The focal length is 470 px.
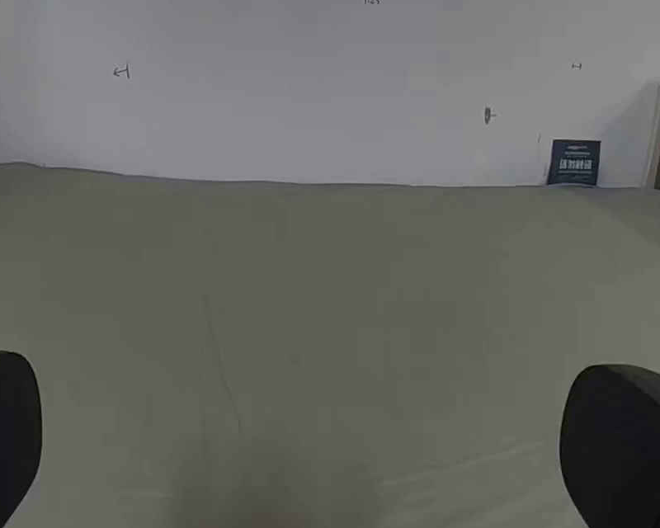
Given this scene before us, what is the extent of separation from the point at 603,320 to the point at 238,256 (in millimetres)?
599

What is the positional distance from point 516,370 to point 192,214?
67.6cm

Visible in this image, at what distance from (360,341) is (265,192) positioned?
57.2cm

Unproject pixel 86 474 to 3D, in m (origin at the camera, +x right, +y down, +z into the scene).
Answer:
(-0.222, 0.214, 0.387)

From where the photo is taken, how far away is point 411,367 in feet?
1.876

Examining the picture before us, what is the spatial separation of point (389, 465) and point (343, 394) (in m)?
0.108

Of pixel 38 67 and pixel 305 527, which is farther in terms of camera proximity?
pixel 38 67

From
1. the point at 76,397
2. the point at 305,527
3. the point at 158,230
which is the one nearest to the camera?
the point at 305,527

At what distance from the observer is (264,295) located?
0.694 meters

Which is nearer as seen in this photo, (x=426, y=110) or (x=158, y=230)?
(x=158, y=230)

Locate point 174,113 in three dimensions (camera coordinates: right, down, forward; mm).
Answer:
(-404, -378, 1117)

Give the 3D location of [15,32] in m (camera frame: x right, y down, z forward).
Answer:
(-0.869, -0.583, 0.969)

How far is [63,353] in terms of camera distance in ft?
1.711

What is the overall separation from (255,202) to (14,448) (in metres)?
0.967

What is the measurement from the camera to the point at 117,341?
22.11 inches

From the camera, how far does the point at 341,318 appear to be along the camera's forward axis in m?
0.656

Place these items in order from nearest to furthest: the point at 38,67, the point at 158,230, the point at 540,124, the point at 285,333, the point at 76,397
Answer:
the point at 76,397, the point at 285,333, the point at 158,230, the point at 38,67, the point at 540,124

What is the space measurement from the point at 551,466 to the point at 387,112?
37.16 inches

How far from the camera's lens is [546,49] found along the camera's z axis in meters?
1.097

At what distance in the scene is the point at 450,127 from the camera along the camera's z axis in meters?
1.184

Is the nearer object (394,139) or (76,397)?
(76,397)

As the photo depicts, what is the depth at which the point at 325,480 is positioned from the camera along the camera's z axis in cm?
42.3

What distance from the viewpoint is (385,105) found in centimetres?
114.3
